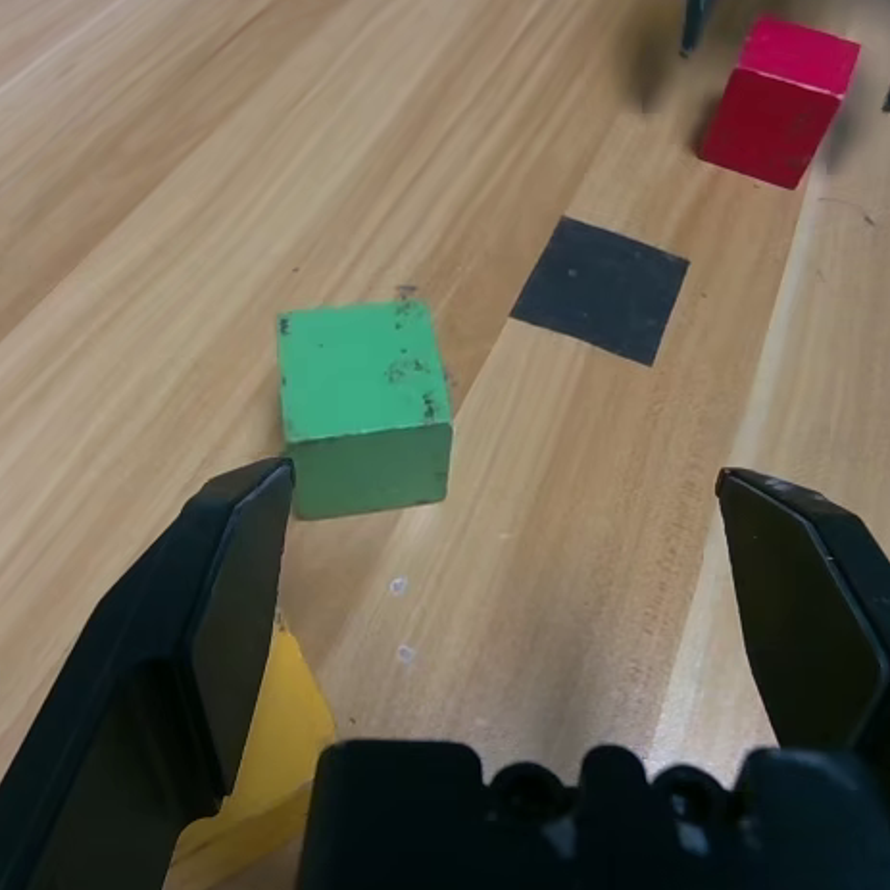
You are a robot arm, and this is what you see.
If this image were shown on a transparent display and viewed from its back, is the scuffed matte green cube near (x=366, y=395) to the left or right of the red block near (x=789, y=85)? right
Would a hand coming straight in from the left edge of the frame pass the yellow block near (x=262, y=815)'s horizontal position before reaching the red block near (x=789, y=85)'s? yes
Reading the picture as a north-up map, is the red block near (x=789, y=85) further north than the yellow block near (x=262, y=815)? yes
Suppose the wrist-camera picture is spun 180 degrees. Of the yellow block near (x=262, y=815) or the red block near (x=789, y=85), which ends up closer to the image's bottom? the red block
